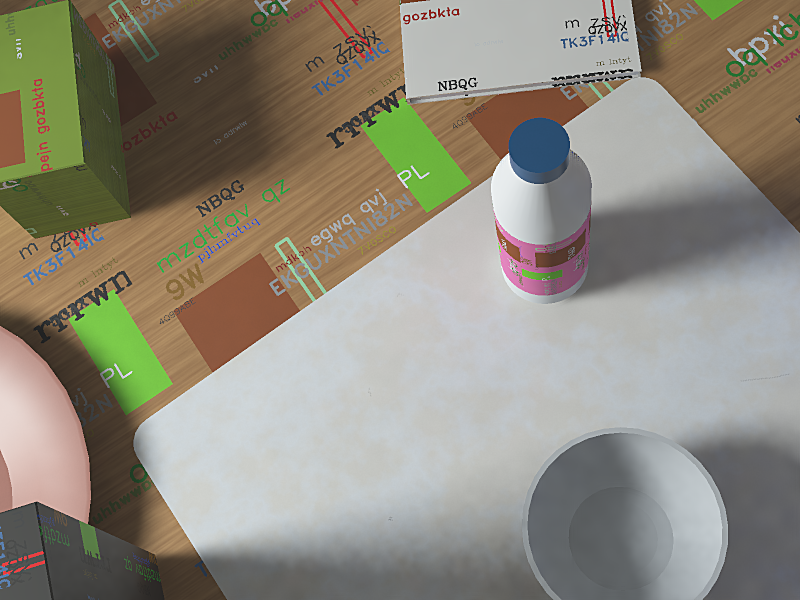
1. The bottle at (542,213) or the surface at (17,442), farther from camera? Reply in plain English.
It's the surface at (17,442).
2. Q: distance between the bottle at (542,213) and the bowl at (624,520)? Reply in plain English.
They're about 0.186 m apart.
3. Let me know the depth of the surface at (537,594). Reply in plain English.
About 0.687 m.
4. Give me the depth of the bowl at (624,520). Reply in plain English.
The bowl at (624,520) sits about 0.690 m away.
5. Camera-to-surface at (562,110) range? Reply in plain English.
0.785 m or so.
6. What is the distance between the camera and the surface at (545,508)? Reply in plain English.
About 0.681 m from the camera.
